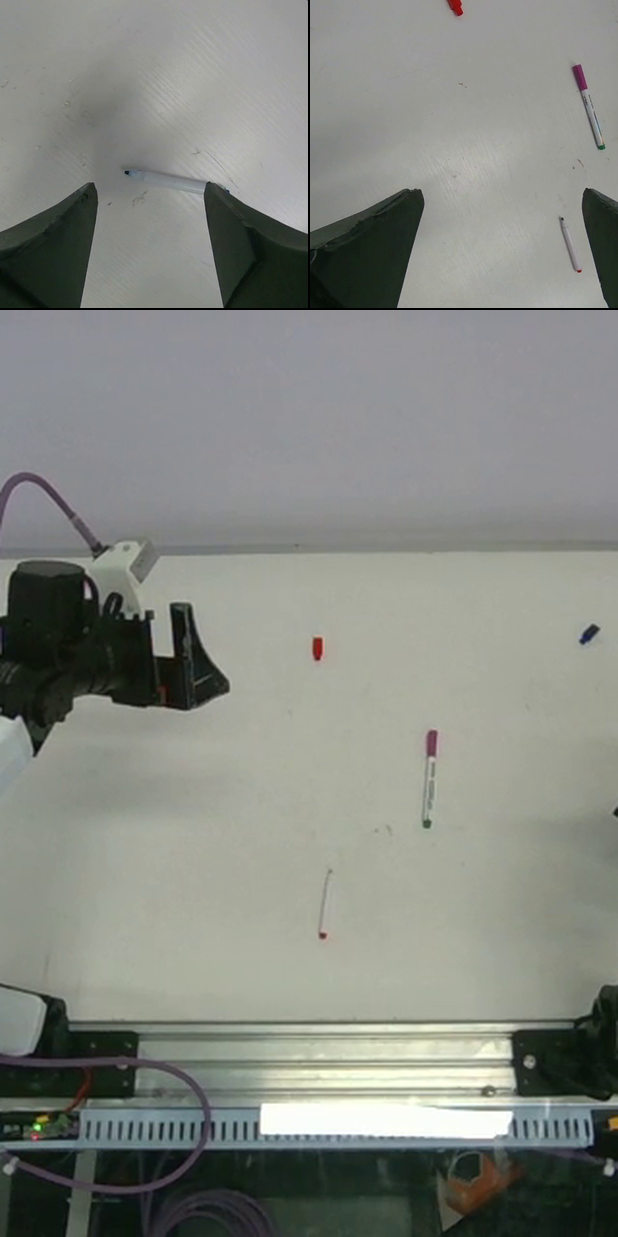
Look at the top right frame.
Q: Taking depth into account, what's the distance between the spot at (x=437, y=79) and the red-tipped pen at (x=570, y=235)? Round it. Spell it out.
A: Twenty-nine centimetres.
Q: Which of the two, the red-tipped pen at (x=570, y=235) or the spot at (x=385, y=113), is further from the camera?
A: The red-tipped pen at (x=570, y=235).
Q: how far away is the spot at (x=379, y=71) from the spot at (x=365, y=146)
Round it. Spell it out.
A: Nine centimetres.
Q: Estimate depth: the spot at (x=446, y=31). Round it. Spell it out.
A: Thirty-seven centimetres.
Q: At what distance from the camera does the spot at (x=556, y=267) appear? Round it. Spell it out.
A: Thirty-eight centimetres.
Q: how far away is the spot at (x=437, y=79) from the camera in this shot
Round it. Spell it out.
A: Thirty-six centimetres.
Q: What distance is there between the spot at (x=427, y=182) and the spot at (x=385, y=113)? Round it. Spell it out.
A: Nine centimetres.
